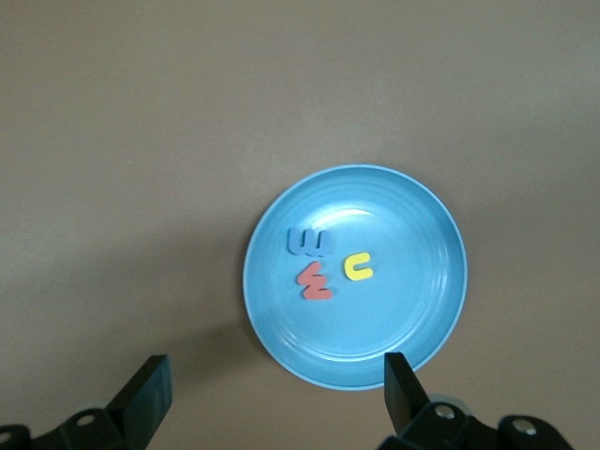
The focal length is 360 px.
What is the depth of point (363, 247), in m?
0.330
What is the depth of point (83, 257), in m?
0.309
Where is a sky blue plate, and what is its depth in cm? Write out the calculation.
Location: (328, 308)
Edge pixels: (251, 322), (457, 230)
Span in the image = √((457 − 251)² + (322 − 230)²) = 226 px
Real span ≈ 19.6 cm
Distance = focal length × real span / span in the image = 360 × 19.6 / 226 = 31.2 cm
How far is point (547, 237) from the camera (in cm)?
35.6
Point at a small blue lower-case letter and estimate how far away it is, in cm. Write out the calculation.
Location: (305, 243)
Edge pixels: (288, 241), (331, 244)
Span in the image = √((331 − 288)² + (244 − 241)²) = 43 px
Real span ≈ 3.9 cm
Distance = focal length × real span / span in the image = 360 × 3.9 / 43 = 32.7 cm
